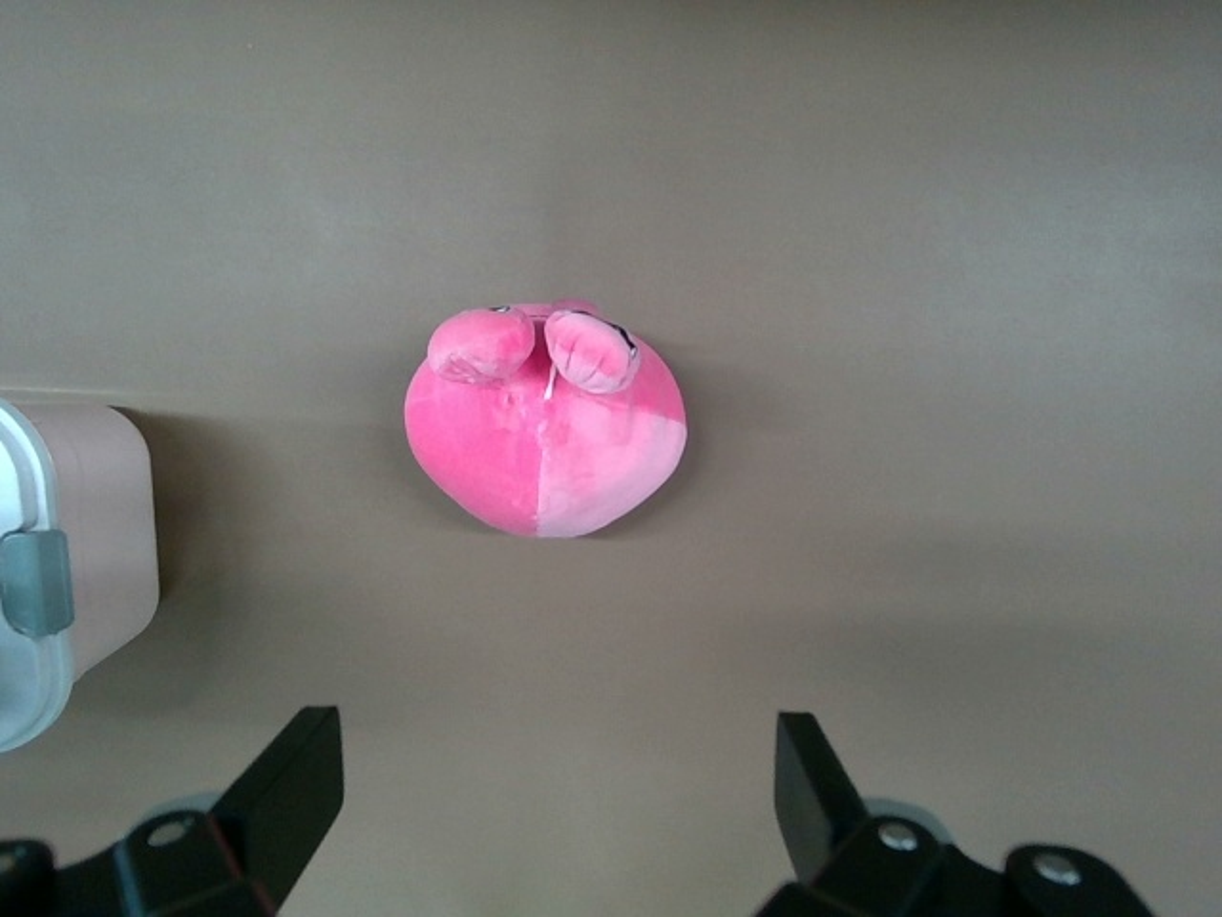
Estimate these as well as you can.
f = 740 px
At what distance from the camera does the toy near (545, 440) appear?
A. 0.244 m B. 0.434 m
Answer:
B
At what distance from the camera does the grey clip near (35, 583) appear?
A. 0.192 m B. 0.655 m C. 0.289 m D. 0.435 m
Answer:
D
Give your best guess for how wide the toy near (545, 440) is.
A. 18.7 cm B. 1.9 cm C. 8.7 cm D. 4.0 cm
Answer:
A
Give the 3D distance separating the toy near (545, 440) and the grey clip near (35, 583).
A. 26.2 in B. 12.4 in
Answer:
B
